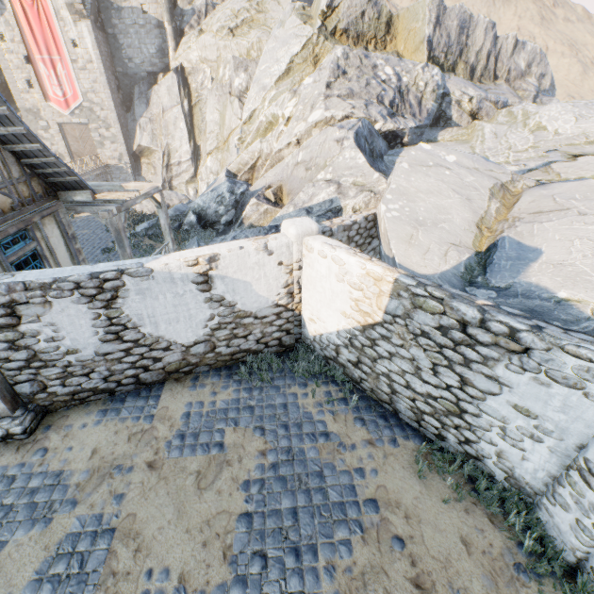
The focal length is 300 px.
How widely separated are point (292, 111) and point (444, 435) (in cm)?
1513

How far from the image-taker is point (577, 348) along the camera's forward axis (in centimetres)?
352

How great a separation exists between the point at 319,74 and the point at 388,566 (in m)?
17.6

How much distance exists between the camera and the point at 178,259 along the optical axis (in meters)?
5.72

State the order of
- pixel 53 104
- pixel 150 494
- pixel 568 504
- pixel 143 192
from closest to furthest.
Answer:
pixel 568 504 → pixel 150 494 → pixel 143 192 → pixel 53 104

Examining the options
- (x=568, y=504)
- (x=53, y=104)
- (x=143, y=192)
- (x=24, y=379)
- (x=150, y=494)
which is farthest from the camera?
(x=53, y=104)

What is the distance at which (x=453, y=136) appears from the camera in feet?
54.2

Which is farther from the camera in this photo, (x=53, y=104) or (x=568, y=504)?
(x=53, y=104)

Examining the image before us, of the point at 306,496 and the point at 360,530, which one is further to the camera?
the point at 306,496

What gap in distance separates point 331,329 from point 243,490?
136 inches

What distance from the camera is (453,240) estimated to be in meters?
6.34

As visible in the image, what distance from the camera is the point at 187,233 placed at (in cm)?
1472

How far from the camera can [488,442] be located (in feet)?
16.0

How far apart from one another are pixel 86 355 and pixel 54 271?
5.79ft

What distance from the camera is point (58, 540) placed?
4422 mm

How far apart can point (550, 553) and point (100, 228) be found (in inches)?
763

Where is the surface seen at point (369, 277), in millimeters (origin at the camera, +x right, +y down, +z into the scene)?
(1291, -350, 5410)

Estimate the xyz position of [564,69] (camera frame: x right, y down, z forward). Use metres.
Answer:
(37.48, -31.97, 42.53)

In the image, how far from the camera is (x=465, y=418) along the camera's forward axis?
5015 millimetres

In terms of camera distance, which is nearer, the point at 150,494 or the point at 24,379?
the point at 150,494

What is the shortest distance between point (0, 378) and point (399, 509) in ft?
24.2

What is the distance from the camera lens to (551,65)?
43426 mm

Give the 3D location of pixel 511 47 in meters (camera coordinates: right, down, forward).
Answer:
(15.59, -18.15, 22.02)
